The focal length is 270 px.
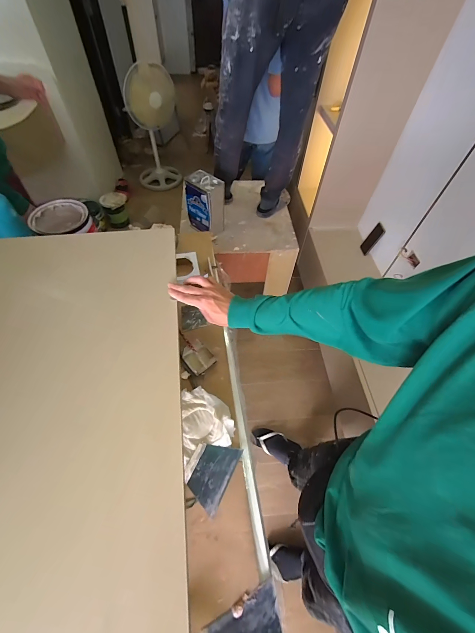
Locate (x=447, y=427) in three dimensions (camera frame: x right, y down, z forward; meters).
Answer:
(0.210, 0.111, 0.268)

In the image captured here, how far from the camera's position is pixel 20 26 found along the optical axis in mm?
1413

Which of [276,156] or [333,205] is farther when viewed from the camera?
[333,205]

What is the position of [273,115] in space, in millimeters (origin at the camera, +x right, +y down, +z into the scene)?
(180, -1021, 1366)

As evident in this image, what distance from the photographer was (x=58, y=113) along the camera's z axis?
1778 millimetres

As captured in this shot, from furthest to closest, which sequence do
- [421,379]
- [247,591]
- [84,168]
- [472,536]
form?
[84,168] > [247,591] > [421,379] > [472,536]

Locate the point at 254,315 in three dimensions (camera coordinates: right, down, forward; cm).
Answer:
(3.5, -0.3, 54.1)

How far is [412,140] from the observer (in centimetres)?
105.0

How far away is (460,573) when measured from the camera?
0.758ft

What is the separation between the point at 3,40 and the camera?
1428 mm

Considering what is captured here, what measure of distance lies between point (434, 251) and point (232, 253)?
2.752 feet

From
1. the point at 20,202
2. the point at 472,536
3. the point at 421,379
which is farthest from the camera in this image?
the point at 20,202

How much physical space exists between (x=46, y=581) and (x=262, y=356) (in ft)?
3.94

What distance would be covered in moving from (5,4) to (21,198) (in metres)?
1.14

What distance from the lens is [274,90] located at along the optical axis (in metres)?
1.24

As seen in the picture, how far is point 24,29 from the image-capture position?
1424mm

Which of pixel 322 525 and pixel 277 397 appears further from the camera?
pixel 277 397

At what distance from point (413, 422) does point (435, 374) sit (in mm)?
73

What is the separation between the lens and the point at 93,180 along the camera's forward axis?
85.58 inches

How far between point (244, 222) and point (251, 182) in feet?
1.13

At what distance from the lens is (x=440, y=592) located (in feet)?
0.80

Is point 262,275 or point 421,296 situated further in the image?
point 262,275

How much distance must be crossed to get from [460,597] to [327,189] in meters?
1.56
